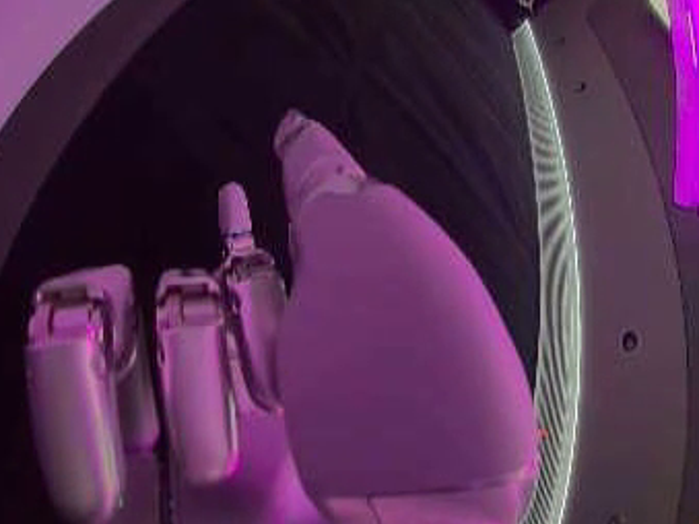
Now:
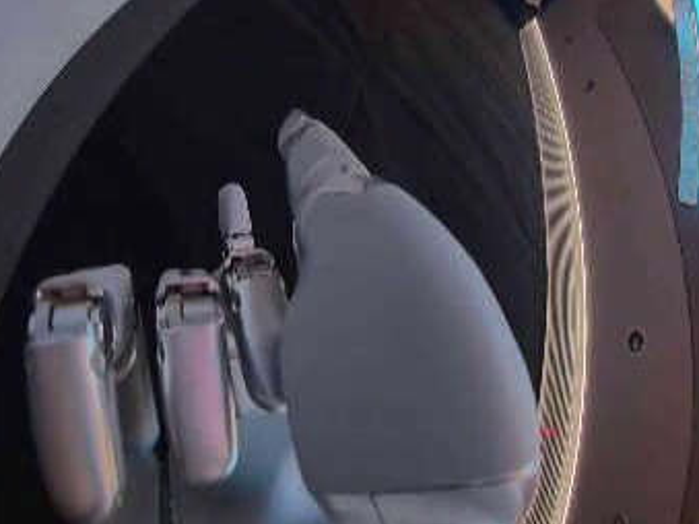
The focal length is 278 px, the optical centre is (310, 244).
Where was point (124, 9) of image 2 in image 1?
[106, 10]
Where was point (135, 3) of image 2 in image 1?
[117, 4]
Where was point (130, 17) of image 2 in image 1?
[113, 18]
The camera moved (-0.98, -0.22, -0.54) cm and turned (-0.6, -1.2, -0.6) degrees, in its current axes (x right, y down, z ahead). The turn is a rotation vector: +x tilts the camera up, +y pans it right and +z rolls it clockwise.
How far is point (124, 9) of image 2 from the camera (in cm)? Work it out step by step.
Same point in image 1: (106, 10)
Lens distortion: too large to triangulate
Estimated depth ≈ 17.8 cm
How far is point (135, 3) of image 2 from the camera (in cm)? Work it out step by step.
Same point in image 1: (117, 4)
Lens distortion: too large to triangulate
Estimated depth ≈ 18.6 cm
